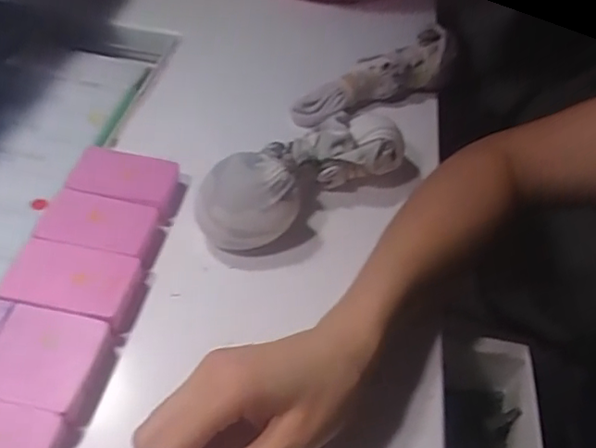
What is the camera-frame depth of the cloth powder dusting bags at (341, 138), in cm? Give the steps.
Opposite edges: (196, 222), (455, 54)
True size across the view ≈ 24.0 cm
Apparent size = √((455 - 196)² + (222 - 54)²) = 309 px
Focal length ≈ 570 px
Distance = focal length · true size / apparent size = 570 · 24.0 / 309 = 44.3 cm
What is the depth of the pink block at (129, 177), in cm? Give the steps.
Opposite edges: (75, 165), (175, 187)
True size across the view ≈ 7.2 cm
Apparent size = √((175 - 75)² + (187 - 165)²) = 102 px
Distance = focal length · true size / apparent size = 570 · 7.2 / 102 = 40.2 cm
